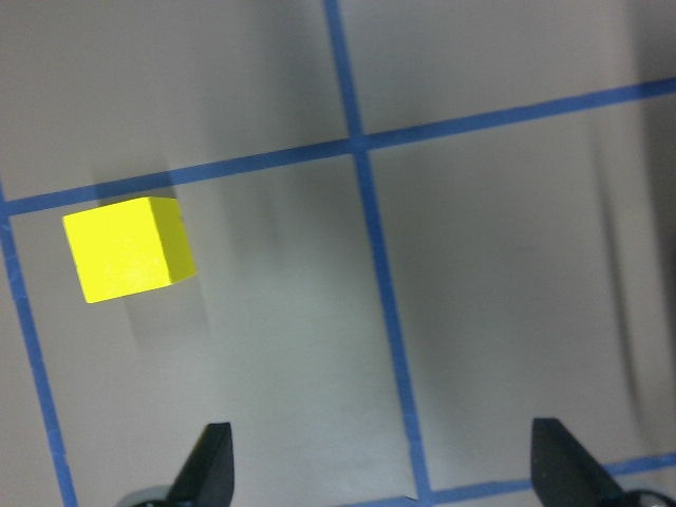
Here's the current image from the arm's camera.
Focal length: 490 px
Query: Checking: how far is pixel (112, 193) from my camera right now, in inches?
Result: 12.5 in.
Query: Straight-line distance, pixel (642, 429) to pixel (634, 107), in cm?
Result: 21.2 cm.
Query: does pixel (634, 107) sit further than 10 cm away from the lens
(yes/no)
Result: Yes.
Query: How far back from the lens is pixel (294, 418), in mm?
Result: 327 mm.
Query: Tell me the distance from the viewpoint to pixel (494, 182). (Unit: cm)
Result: 31.5 cm.
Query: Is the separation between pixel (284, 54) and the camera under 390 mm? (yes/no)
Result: Yes.
